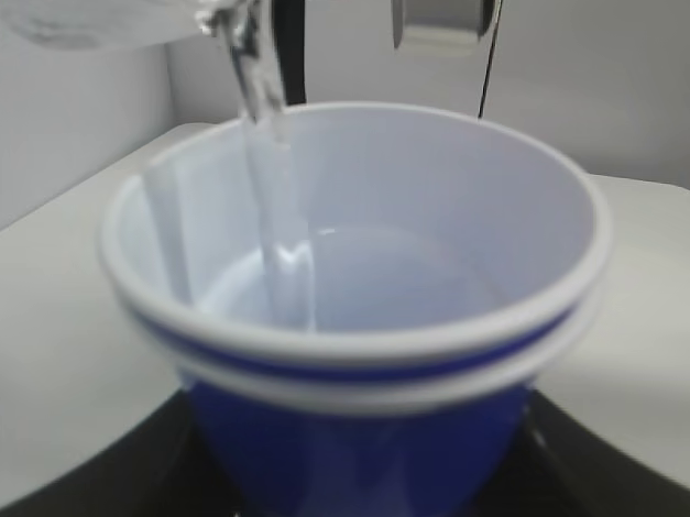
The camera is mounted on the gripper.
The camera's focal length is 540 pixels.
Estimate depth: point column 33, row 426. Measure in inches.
11.3 inches
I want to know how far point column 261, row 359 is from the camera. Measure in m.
0.065 metres
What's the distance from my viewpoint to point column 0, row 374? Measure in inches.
12.4 inches
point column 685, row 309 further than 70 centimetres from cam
no
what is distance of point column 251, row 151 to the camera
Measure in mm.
109 millimetres
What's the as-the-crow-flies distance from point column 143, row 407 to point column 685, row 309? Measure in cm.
37.2 centimetres
